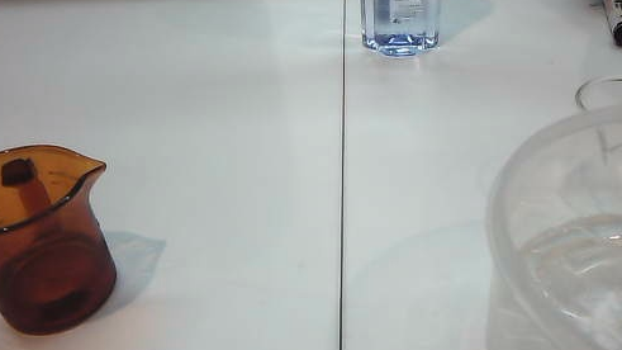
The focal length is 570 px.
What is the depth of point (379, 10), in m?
0.43
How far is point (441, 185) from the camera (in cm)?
31.9
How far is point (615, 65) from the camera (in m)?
0.42
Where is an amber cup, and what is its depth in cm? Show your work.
Position in the image: (48, 273)
Opposite edges: (18, 148), (38, 334)
Apparent size = √((38 − 18)² + (334 − 148)²) = 187 px
Real size ≈ 8.1 cm
Distance from the camera = focal length × real size / apparent size = 570 × 8.1 / 187 = 24.7 cm
